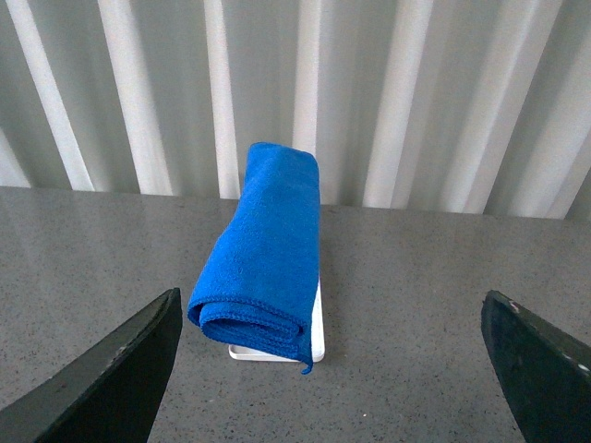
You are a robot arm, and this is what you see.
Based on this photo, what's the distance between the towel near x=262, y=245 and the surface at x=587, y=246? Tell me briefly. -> Roughly 63.1 centimeters.
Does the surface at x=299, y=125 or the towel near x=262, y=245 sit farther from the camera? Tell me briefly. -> Probably the surface at x=299, y=125.
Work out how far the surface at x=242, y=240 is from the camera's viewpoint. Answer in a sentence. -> That's 33.5 centimeters.
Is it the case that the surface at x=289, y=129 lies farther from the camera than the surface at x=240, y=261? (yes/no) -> yes
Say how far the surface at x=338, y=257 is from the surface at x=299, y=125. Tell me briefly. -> About 23.6 centimeters, straight-line.
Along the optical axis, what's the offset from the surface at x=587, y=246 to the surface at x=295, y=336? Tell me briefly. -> -35.9 centimeters, approximately.
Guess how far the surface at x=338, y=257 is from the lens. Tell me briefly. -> 58.0 centimeters, roughly.
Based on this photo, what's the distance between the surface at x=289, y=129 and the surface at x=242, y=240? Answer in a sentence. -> I get 37.0 centimeters.
